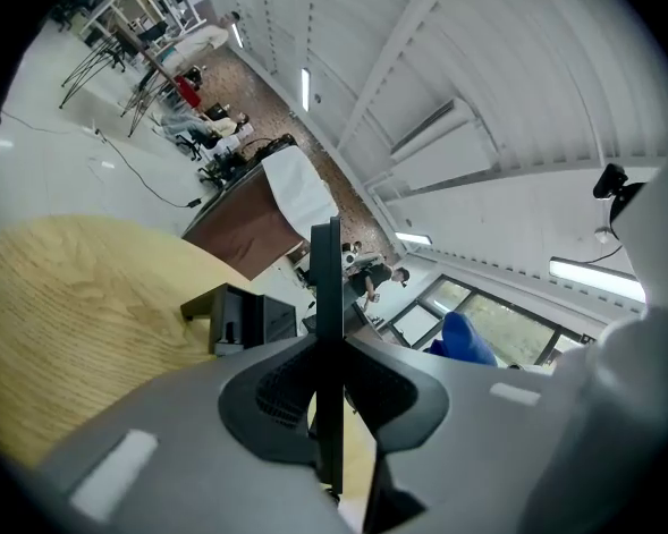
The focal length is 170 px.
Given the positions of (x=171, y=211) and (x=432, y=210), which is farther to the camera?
(x=432, y=210)

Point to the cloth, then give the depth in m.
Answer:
(462, 341), 0.124 m

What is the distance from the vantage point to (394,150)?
7.289 ft

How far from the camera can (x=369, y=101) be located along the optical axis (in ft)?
6.48

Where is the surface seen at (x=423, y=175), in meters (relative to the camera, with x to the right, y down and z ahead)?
(1.262, -1.265, 2.048)

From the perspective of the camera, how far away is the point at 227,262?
0.77 metres

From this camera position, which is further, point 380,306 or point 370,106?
point 380,306

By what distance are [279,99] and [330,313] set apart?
5.58 meters

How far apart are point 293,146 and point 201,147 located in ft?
11.37

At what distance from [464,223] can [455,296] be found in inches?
57.14

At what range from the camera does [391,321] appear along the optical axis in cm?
365.2

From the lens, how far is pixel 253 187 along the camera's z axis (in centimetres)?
67.1

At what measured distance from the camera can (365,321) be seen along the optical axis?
220.5 centimetres

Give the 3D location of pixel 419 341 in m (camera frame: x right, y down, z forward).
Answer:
(1.507, 1.342, 2.769)

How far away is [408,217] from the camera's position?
3.78 metres

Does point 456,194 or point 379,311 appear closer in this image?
point 456,194

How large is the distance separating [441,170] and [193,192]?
10.520 ft

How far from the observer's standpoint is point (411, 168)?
2.15m
